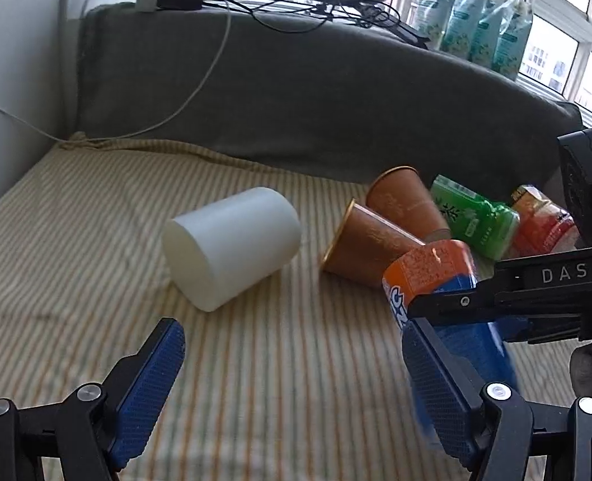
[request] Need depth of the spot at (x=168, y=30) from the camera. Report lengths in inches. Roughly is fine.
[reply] 15
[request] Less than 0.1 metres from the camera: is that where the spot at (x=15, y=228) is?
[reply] No
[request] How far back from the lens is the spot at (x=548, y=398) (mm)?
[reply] 226
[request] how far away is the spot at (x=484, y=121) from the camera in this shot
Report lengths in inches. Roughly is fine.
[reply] 18
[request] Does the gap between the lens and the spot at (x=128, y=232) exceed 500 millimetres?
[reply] No
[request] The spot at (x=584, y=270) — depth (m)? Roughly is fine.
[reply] 0.11
